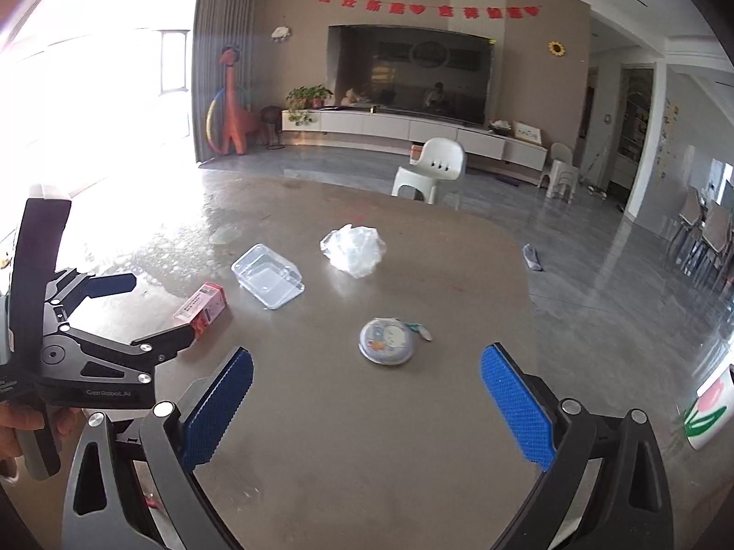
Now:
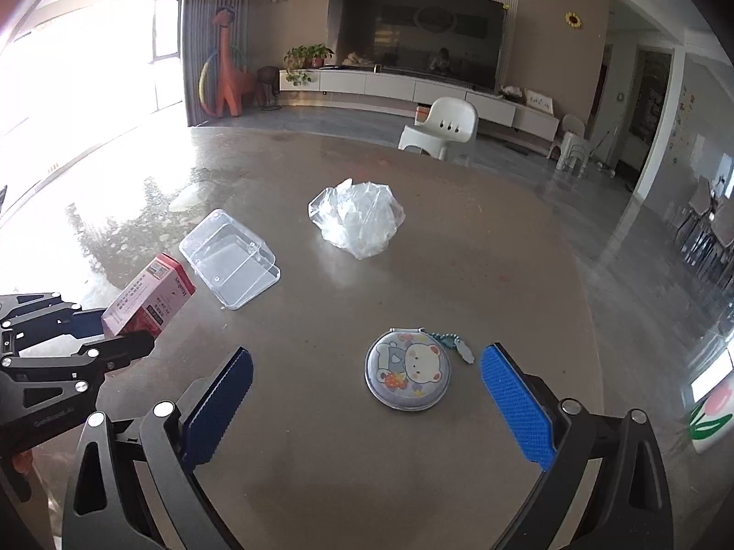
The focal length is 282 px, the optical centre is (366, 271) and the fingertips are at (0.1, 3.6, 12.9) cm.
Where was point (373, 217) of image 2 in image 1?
[365, 250]
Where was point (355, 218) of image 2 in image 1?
[353, 251]
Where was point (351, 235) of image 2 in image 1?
[350, 262]
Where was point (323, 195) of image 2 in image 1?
[331, 236]
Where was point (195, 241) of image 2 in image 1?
[241, 266]
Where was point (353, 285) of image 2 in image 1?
[351, 295]
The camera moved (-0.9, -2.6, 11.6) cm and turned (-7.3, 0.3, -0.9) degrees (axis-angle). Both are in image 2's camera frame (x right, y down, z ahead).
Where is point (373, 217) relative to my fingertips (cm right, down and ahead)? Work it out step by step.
In image 1: (365, 250)
Lens distortion: small
Corrected for the turn = (365, 250) rotated by (7.3, -0.3, 0.9) degrees = (364, 213)
Parallax in x = 364 - 373 = -9 px, too small to triangulate
Estimated depth ≈ 22.9 cm
Right of the camera = (x - centre x) * depth / focal length = (373 - 366) * 22.9 / 282 = 0.6 cm
Down from the camera = (y - centre y) * depth / focal length = (217 - 271) * 22.9 / 282 = -4.4 cm
From the fingertips = (right, down, depth) - fingertips = (0.6, -4.4, 22.9) - (0.1, 3.6, 12.9) = (0.5, -8.0, 10.0) cm
Is that point where the fingertips would close? no
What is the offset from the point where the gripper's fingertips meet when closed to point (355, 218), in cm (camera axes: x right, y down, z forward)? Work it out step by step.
In image 1: (353, 251)
Lens distortion: small
Corrected for the turn = (353, 251) rotated by (7.3, -0.3, 0.9) degrees = (352, 214)
Parallax in y = 214 - 218 = -4 px, too small to triangulate
Estimated depth ≈ 23.2 cm
Right of the camera = (x - centre x) * depth / focal length = (355 - 366) * 23.2 / 282 = -0.9 cm
Down from the camera = (y - centre y) * depth / focal length = (218 - 271) * 23.2 / 282 = -4.4 cm
From the fingertips = (right, down, depth) - fingertips = (-0.9, -4.4, 23.2) - (0.1, 3.6, 12.9) = (-1.0, -8.0, 10.3) cm
Is that point where the fingertips would close? no
